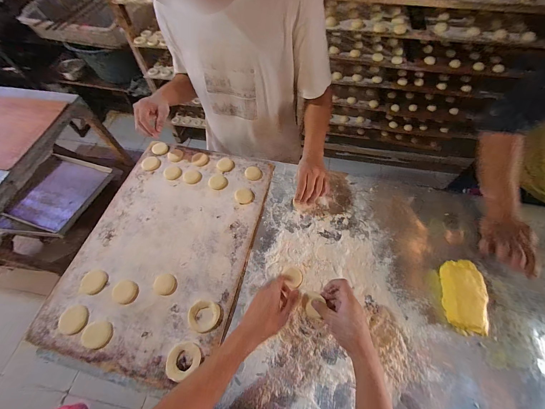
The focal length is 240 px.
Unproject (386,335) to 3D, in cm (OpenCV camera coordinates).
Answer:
(24.5, 28.3, 51.1)

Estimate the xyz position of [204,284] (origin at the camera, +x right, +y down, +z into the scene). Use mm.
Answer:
(-164, 193, 570)

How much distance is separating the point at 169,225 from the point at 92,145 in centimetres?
216.1

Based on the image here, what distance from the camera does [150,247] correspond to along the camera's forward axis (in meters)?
0.61

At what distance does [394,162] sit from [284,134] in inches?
53.20

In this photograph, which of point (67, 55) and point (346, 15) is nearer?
point (346, 15)

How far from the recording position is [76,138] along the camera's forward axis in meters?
2.09

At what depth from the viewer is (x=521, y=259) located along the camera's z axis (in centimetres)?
54.4

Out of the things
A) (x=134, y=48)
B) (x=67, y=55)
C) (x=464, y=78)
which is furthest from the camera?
(x=67, y=55)

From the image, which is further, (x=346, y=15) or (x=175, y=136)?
(x=175, y=136)

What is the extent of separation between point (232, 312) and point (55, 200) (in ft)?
5.44

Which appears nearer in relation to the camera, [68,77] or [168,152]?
[168,152]

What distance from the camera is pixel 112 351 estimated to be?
50.9cm

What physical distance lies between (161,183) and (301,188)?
42.6 cm

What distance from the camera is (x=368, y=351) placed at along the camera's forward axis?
389 mm

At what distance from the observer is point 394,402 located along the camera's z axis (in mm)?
460

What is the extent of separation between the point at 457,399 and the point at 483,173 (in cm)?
52.9

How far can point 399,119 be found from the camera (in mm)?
1522

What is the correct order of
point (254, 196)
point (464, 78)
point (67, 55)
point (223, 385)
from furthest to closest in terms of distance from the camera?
point (67, 55) > point (464, 78) > point (254, 196) > point (223, 385)

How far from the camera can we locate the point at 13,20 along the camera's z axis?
1.65 meters

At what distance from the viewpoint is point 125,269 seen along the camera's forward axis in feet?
1.92

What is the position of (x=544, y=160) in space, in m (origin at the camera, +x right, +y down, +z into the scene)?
(0.751, -0.122, 0.654)

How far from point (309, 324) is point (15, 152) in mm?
1457
